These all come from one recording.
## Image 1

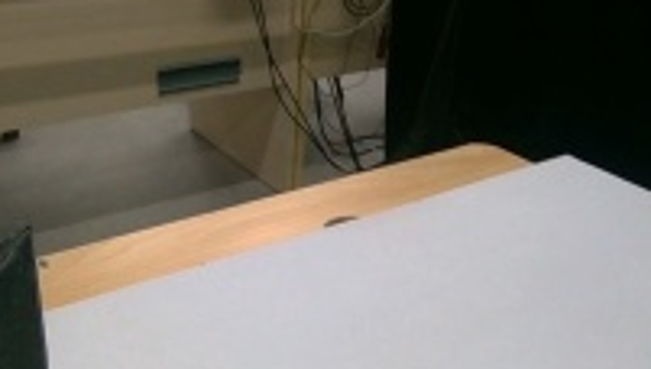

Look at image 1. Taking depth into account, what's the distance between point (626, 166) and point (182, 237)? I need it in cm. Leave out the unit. 119.6
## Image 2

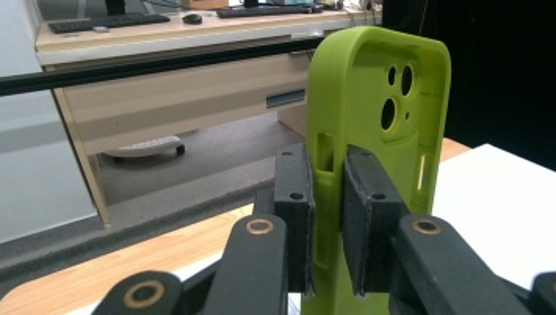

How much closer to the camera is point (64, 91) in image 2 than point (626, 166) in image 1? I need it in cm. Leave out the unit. 30.2
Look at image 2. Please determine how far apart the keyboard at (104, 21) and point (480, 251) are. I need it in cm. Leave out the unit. 152.7
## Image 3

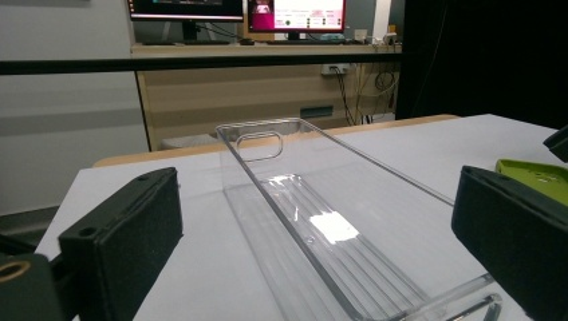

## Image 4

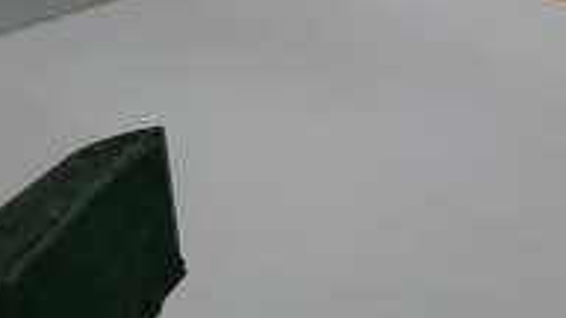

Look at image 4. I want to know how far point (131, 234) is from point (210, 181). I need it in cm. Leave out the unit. 17.6
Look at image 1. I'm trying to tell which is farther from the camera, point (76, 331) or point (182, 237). point (182, 237)
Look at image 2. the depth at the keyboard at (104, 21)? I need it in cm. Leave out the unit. 139.3
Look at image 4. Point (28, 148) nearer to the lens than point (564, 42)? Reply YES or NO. YES.
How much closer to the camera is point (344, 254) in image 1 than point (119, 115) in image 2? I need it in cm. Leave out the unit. 80.6
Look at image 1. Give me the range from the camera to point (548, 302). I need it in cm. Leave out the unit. 47.4
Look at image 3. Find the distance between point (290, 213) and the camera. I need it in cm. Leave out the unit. 28.8
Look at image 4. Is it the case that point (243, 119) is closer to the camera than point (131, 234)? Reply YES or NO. NO.
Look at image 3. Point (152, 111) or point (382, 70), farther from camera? point (382, 70)
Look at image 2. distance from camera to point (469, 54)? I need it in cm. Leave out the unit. 143.3
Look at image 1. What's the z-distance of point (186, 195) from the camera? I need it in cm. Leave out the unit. 188.1
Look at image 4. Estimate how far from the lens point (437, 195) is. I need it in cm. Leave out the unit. 24.4
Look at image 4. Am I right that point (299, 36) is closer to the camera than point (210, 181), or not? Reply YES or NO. NO.
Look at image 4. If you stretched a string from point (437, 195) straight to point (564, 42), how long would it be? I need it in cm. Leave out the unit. 16.9
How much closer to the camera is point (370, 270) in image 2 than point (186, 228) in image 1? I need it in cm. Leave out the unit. 49.6
